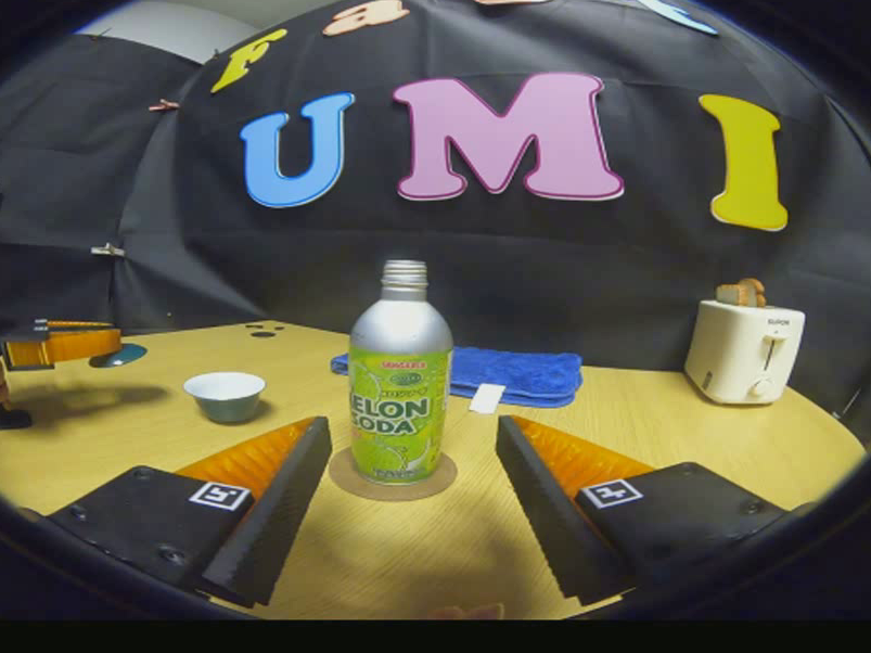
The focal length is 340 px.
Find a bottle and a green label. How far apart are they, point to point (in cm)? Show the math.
Bottle: at (402, 338), depth ≈ 19.9 cm
Green label: at (397, 382), depth ≈ 20.1 cm
Offset in the image plane ≈ 3.1 cm
Depth offset = 20.1 - 19.9 = 0.2 cm
Total distance = √(offset in the image plane² + depth offset²) = √(3.1² + 0.2²) = 3.1 cm
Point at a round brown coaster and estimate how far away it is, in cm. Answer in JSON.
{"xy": [393, 493], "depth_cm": 20.2}
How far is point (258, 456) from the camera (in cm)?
10.4
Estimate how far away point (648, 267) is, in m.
0.425
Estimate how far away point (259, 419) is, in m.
0.300
